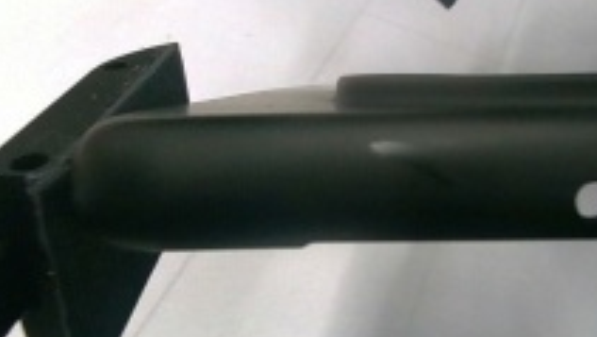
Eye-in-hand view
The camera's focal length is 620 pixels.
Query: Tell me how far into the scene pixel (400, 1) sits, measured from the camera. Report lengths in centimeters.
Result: 39 cm
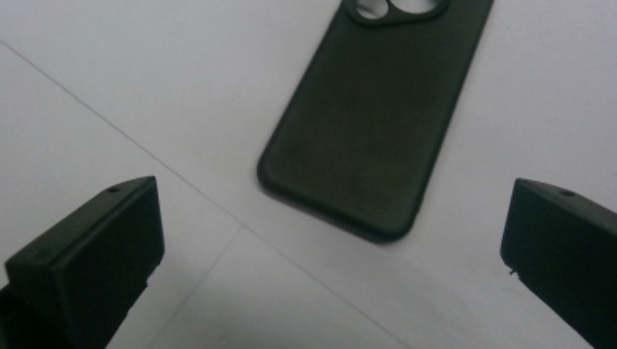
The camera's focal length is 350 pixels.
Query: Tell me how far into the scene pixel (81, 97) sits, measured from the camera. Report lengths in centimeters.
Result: 19 cm
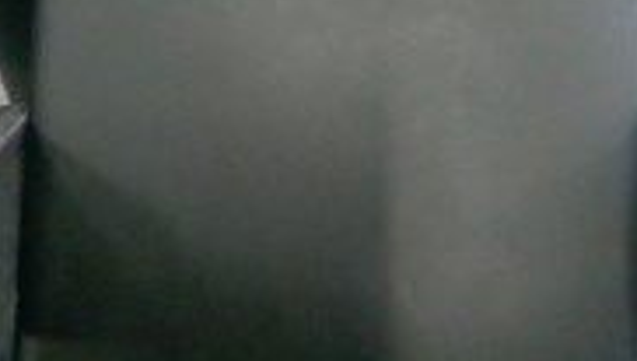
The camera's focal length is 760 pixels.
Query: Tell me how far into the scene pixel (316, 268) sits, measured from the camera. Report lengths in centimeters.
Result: 8 cm
